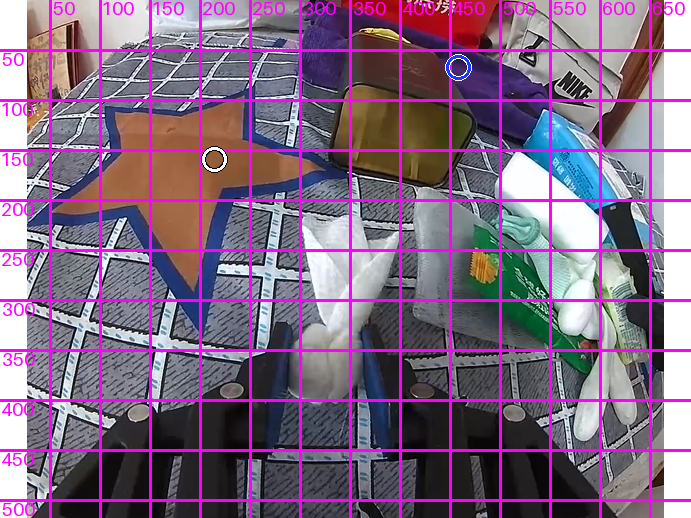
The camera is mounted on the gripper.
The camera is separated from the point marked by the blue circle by 38 centimetres.
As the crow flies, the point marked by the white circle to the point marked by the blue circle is 40 centimetres.
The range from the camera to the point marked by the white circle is 17 centimetres.
